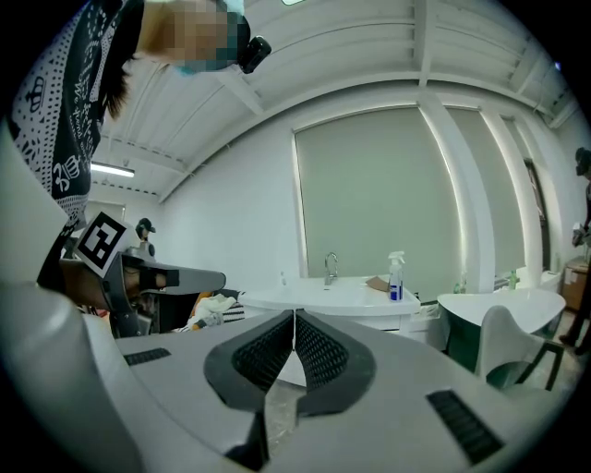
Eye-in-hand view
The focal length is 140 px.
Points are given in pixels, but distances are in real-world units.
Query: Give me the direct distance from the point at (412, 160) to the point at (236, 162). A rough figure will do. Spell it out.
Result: two thousand one hundred nineteen millimetres
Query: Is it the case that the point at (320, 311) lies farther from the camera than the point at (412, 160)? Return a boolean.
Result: false
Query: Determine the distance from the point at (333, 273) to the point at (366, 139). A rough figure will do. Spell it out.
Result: one thousand four hundred thirty-eight millimetres
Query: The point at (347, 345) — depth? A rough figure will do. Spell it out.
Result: sixty millimetres
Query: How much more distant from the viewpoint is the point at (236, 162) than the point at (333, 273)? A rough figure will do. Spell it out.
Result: six hundred thirty-five millimetres
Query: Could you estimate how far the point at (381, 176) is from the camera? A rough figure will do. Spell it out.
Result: one thousand one hundred thirty-eight millimetres
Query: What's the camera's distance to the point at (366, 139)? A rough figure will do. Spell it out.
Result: one thousand one hundred ninety-five millimetres
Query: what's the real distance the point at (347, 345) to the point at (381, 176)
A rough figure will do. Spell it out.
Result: one thousand five hundred four millimetres
